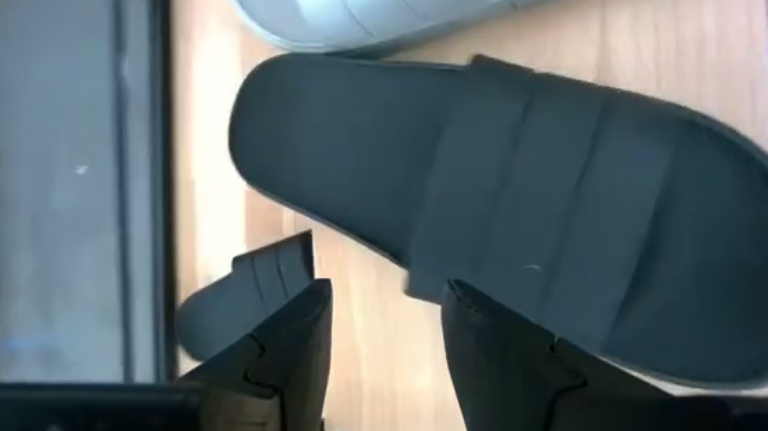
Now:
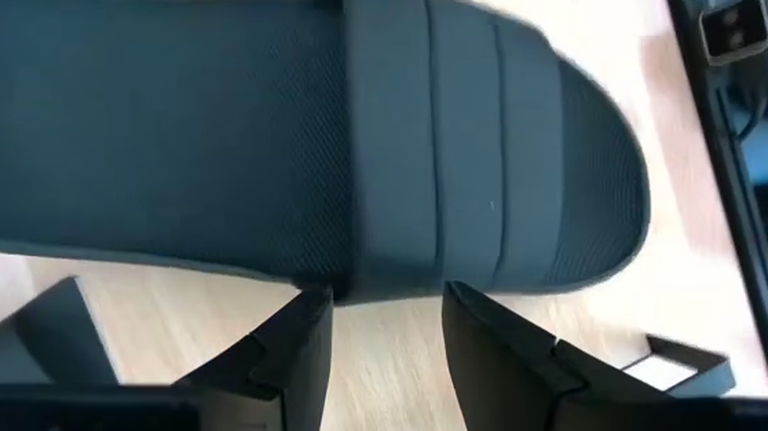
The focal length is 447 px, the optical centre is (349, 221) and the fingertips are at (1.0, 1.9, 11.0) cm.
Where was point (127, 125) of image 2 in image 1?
[340, 146]
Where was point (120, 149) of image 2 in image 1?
[334, 160]
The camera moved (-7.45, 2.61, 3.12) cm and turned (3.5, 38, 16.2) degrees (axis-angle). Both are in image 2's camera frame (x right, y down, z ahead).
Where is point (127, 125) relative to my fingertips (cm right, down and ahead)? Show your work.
Match in image 1: (340, 146)
Lens distortion: small
With the camera's turn undone = (340, 146) rotated by (-3.5, -38, -16.2) degrees = (-35, 215)
Shift in x = -35 - 127 = -162 px
Pixels from centre = -35 - 349 = -384 px
Depth = (focal length · move right - pixels from centre · move ahead) / shift = (447 · (-7.45) - (-384) · 3.12) / (-162) = (-3330.15 - (-1198.08)) / (-162) = -2132.07 / (-162) = 13.2 cm
Right of the camera = (x - centre x) · depth / focal length = (127 - 349) · 13.2 / 447 = -6.6 cm
Down from the camera = (y - centre y) · depth / focal length = (125 - 221) · 13.2 / 447 = -2.8 cm
Offset = (right, down, depth) - fingertips = (-6.6, -2.8, 13.2) - (1.0, 1.9, 11.0) = (-7.6, -4.7, 2.2) cm
Between the fingers? no
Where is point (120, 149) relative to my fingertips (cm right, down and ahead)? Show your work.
Match in image 1: (334, 160)
Lens distortion: small
With the camera's turn undone = (334, 160) rotated by (-3.5, -38, -16.2) degrees = (-39, 234)
Shift in x = -39 - 120 = -159 px
Pixels from centre = -39 - 349 = -388 px
Depth = (focal length · move right - pixels from centre · move ahead) / shift = (447 · (-7.45) - (-388) · 3.12) / (-159) = (-3330.15 - (-1210.56)) / (-159) = -2119.59 / (-159) = 13.3 cm
Right of the camera = (x - centre x) · depth / focal length = (120 - 349) · 13.3 / 447 = -6.8 cm
Down from the camera = (y - centre y) · depth / focal length = (149 - 221) · 13.3 / 447 = -2.1 cm
Offset = (right, down, depth) - fingertips = (-6.8, -2.1, 13.3) - (1.0, 1.9, 11.0) = (-7.8, -4.0, 2.3) cm
Between the fingers? no
